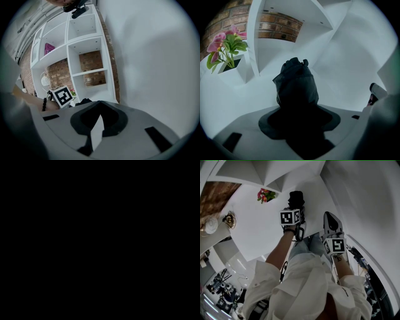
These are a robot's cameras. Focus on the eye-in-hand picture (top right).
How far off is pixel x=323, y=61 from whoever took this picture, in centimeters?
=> about 40.9 centimeters
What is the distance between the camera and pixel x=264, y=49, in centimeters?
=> about 22.4 centimeters
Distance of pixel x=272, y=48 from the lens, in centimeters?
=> about 26.0 centimeters
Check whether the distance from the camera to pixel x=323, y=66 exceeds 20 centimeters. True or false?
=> true
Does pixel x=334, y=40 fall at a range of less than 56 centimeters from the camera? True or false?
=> true
